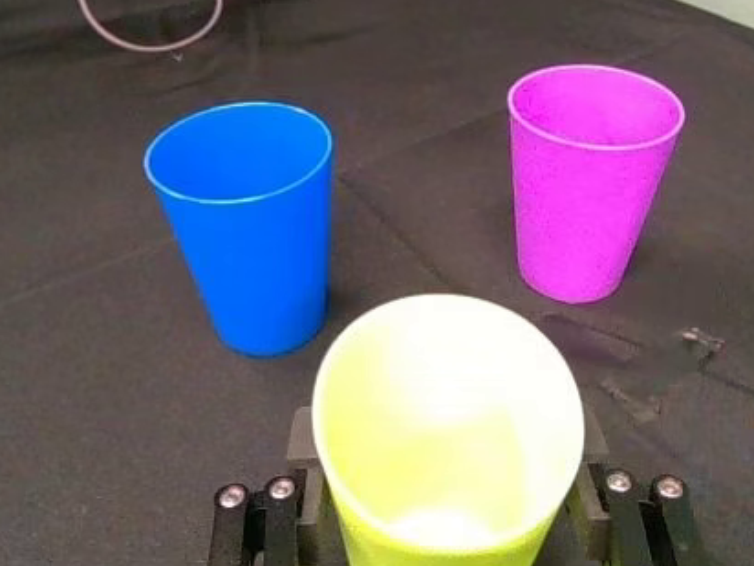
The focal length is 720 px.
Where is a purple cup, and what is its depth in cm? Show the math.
Location: (595, 129)
Opposite edges: (596, 66), (596, 299)
Size in the image = 299 - 66 = 233 px
Actual size ≈ 9.4 cm
Depth = focal length × actual size / size in the image = 720 × 9.4 / 233 = 29.0 cm
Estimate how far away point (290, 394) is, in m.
0.26
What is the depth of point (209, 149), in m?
0.27
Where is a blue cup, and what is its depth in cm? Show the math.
Location: (240, 174)
Opposite edges: (218, 107), (317, 332)
Size in the image = √((317 - 218)² + (332 - 107)²) = 246 px
Actual size ≈ 9.4 cm
Depth = focal length × actual size / size in the image = 720 × 9.4 / 246 = 27.5 cm
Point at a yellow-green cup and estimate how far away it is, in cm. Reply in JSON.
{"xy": [449, 422], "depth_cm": 18.0}
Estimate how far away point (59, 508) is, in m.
0.23
